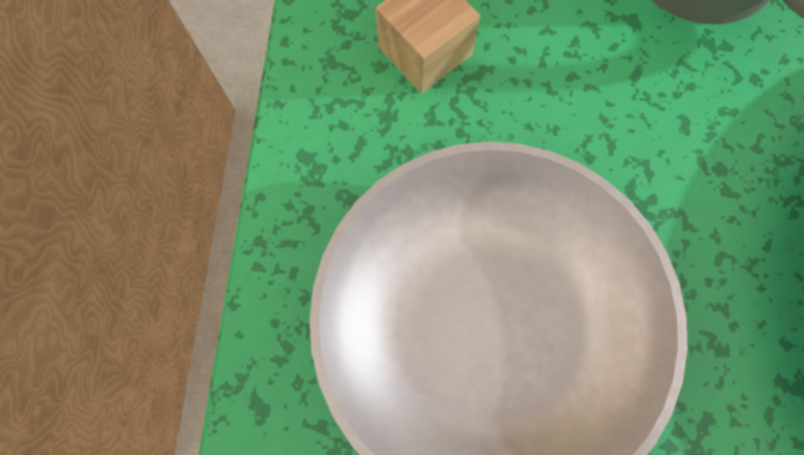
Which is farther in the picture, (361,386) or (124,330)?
(124,330)

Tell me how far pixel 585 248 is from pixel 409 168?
71 millimetres

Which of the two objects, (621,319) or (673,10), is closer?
(621,319)

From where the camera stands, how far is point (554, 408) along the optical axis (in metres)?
0.212

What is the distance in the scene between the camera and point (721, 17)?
0.251 meters

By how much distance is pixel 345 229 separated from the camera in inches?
8.18

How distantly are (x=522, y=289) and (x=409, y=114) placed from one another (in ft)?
0.271

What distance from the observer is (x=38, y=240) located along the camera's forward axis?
0.611 m

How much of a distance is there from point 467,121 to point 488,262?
0.192 feet

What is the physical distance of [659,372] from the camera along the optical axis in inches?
7.89

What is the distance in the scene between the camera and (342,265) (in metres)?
0.211

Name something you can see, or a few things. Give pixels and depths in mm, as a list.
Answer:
- bowl [498, 311]: 222 mm

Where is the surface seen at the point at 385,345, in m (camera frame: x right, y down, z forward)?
(-0.006, 0.042, 0.217)

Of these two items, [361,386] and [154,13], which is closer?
[361,386]

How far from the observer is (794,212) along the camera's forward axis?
0.235m

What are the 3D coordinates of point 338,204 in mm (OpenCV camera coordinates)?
(-25, -9, 236)

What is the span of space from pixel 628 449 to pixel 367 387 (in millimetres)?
85

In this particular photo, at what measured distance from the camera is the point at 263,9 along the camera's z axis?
1253 millimetres
